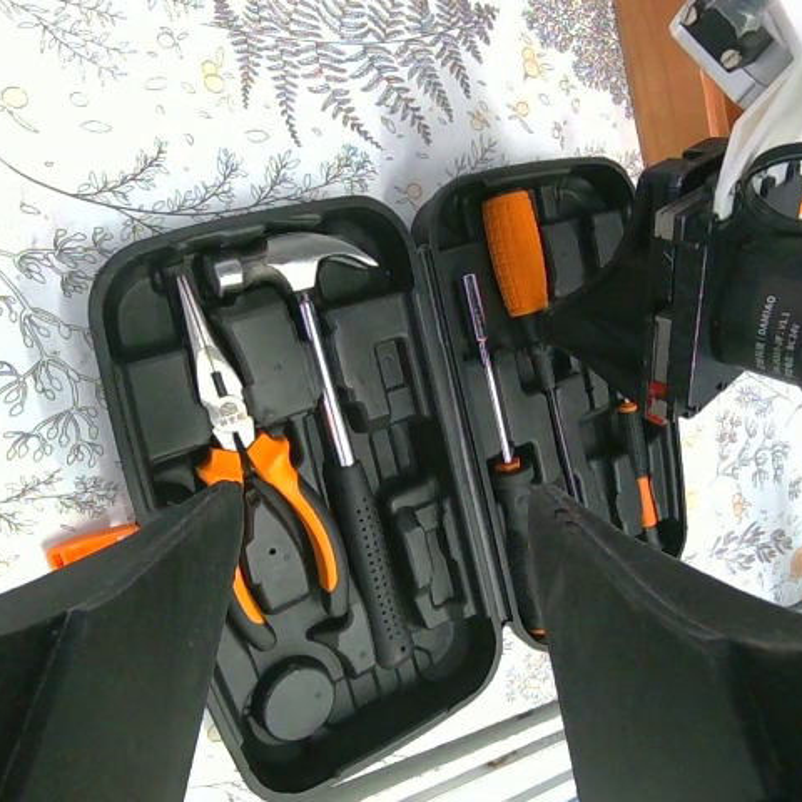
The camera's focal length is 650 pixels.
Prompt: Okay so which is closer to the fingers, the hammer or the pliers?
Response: the pliers

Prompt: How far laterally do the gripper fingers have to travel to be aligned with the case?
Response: 3.8cm left

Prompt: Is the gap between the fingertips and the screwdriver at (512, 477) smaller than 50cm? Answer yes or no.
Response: yes

